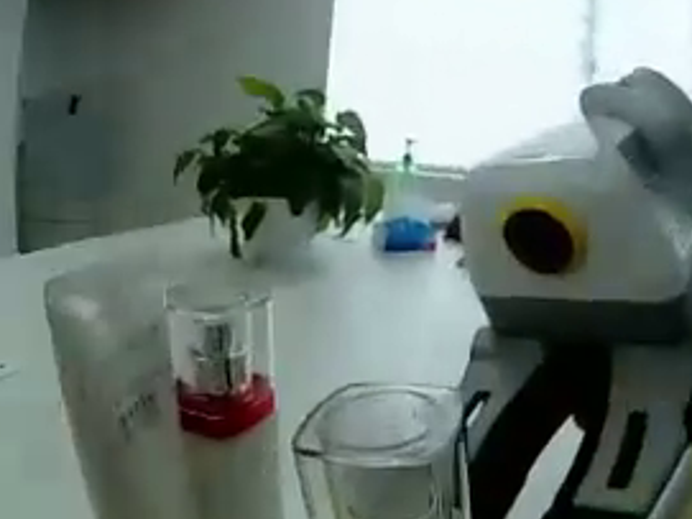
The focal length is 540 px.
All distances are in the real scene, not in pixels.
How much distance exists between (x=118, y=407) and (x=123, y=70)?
3.37 meters

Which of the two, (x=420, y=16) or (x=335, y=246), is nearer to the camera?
(x=335, y=246)

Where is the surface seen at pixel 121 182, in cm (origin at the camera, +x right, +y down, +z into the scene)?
(-137.2, -48.8, 309.7)

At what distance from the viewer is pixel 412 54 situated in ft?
7.86

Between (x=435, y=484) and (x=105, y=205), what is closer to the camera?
(x=435, y=484)

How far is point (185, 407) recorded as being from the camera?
18.7 cm

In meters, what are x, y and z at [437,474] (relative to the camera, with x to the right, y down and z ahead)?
(0.015, 0.036, 0.085)

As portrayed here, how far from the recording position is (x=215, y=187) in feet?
3.38

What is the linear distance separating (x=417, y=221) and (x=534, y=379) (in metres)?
1.12

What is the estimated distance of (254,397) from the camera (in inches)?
7.78

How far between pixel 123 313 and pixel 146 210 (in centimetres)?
312.0

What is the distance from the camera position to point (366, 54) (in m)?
2.48

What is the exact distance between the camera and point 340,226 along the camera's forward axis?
109.9 centimetres

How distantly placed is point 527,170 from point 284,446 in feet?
1.05

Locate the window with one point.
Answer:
[529,1]

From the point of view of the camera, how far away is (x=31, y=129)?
3.35 metres

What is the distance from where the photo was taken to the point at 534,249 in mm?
153
